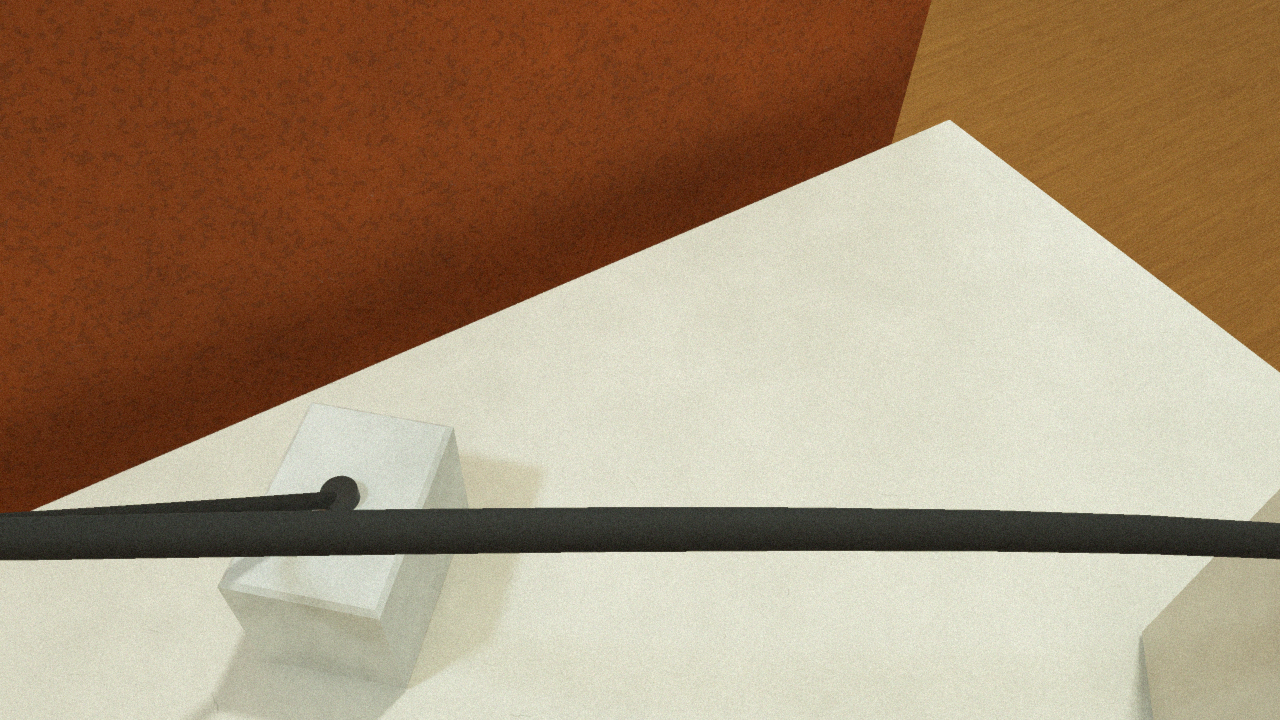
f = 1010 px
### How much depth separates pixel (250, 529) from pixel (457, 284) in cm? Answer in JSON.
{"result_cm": 40.4}

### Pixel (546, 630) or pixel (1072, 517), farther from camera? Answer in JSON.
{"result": "pixel (546, 630)"}

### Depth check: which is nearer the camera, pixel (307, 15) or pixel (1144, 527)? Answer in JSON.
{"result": "pixel (1144, 527)"}

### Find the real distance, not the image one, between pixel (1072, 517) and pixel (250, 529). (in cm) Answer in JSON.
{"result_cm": 11.5}

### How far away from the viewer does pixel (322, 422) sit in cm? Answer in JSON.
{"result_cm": 37.3}

